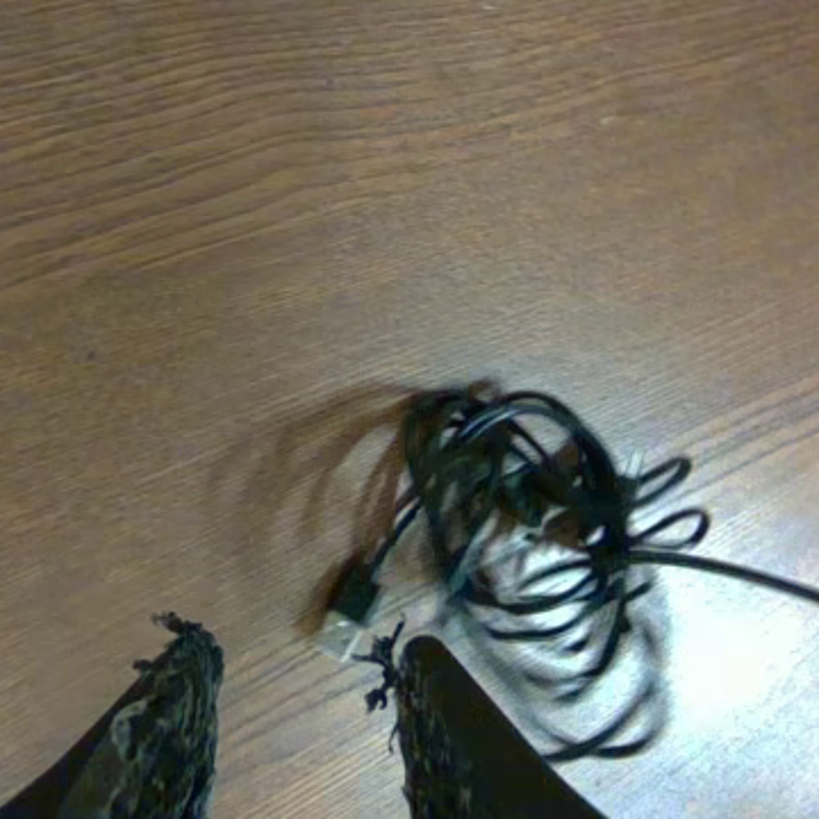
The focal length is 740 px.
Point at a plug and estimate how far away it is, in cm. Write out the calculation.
Pixel: (356, 592)
Opposite edges: (332, 657), (366, 568)
Size in pixels = sqrt((366 - 332)**2 + (657 - 568)**2) = 95 px
Real size ~ 3.3 cm
Depth = focal length * real size / size in pixels = 740 * 3.3 / 95 = 25.7 cm
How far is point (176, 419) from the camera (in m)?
0.230
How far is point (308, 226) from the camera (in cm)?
24.6
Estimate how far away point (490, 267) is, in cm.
27.6
